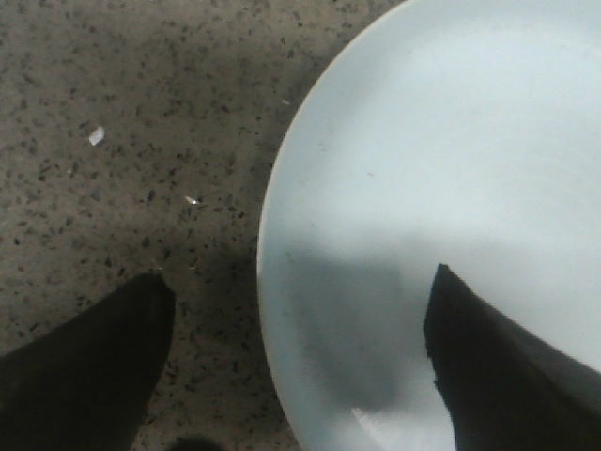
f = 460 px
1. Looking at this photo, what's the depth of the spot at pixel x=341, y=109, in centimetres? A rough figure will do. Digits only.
14
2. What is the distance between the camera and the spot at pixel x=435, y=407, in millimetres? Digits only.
146
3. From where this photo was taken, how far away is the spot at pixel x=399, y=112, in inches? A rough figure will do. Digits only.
6
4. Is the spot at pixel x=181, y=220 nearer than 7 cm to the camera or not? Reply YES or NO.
NO
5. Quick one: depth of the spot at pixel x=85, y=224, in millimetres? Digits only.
140
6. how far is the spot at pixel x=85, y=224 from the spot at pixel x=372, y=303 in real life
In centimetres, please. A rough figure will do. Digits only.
9
